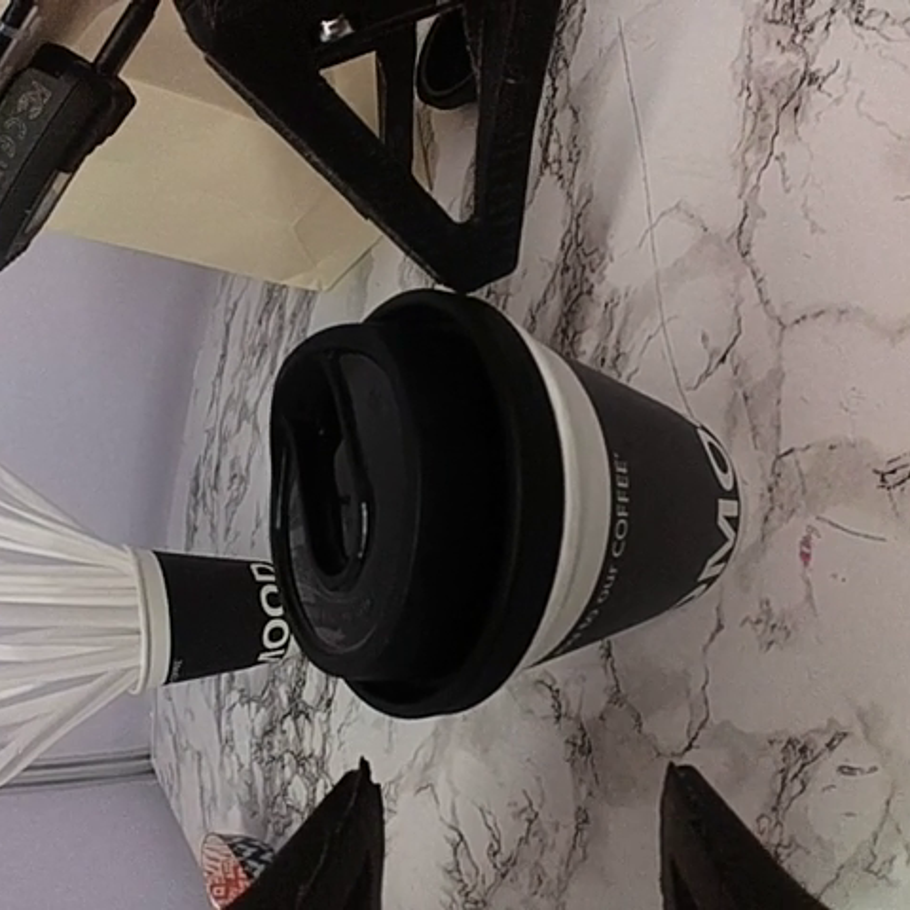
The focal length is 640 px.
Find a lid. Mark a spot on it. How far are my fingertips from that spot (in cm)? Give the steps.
Where the fingertips would meet: at (520, 800), depth ≈ 9.3 cm
Lid: at (416, 450), depth ≈ 10.3 cm
Ahead = object depth - fingertip depth = 10.3 - 9.3 = 1.0 cm
Right of the fingertips ≈ -1.7 cm
Down from the fingertips ≈ -5.6 cm
Distance = sqrt(ahead^2 + right^2 + down^2) = sqrt(1.0^2 + (-1.7)^2 + (-5.6)^2) = 5.9 cm
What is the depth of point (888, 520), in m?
0.161
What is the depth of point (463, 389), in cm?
10.9
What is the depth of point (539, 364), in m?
0.113
